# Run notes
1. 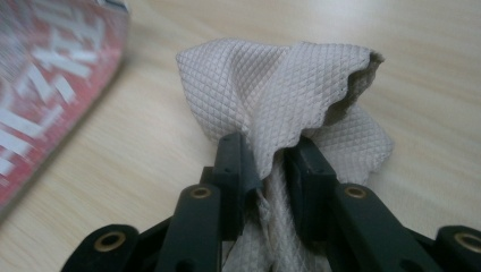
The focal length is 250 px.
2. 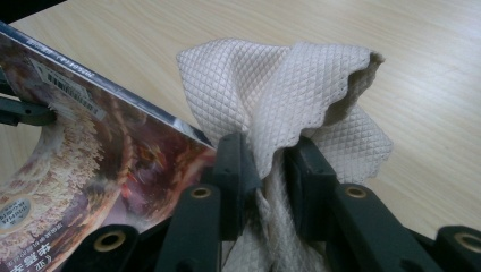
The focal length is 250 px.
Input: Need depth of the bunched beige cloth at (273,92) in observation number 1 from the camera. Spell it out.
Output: Ninety-three millimetres.
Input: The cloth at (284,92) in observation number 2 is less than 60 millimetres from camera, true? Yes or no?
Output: No.
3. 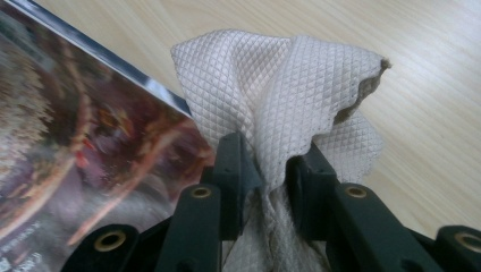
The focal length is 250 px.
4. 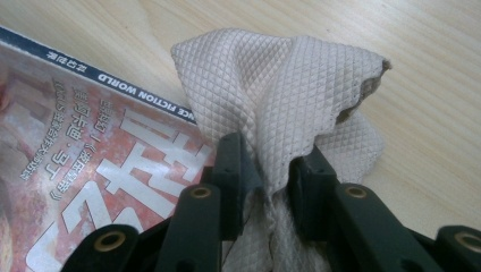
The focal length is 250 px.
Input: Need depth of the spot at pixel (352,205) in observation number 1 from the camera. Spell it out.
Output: Sixty-three millimetres.
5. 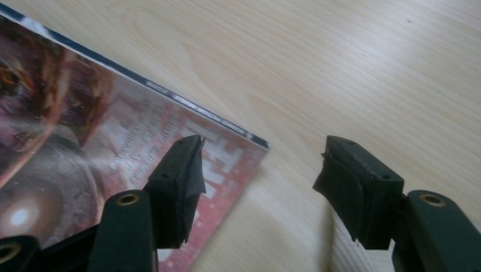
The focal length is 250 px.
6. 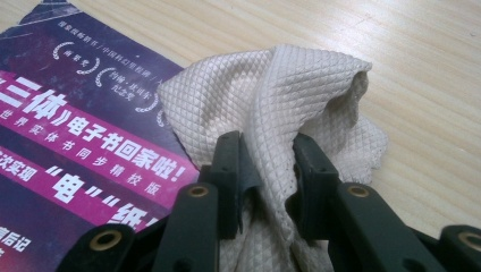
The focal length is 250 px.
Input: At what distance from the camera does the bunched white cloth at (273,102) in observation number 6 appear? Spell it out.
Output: Ninety-five millimetres.
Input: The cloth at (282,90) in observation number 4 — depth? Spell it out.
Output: Ninety millimetres.
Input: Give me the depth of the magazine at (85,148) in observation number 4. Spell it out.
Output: One hundred twenty-one millimetres.
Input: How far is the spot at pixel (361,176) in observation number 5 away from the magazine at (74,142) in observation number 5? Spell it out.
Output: One hundred eighty-three millimetres.
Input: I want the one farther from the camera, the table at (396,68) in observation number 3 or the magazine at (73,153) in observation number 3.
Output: The table.
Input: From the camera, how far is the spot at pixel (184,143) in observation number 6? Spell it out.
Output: One hundred four millimetres.
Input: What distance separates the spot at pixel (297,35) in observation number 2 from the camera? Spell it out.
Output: Three hundred three millimetres.
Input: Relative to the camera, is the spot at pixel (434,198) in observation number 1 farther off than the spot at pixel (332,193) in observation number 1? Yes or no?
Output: Yes.
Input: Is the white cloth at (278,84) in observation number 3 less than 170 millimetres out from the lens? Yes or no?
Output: Yes.
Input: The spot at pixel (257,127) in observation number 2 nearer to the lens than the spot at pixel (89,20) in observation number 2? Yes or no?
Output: Yes.
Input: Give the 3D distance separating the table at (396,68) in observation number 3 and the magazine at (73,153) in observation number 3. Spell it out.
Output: Two hundred sixty-four millimetres.
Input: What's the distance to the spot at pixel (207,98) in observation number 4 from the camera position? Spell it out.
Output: Ninety-three millimetres.
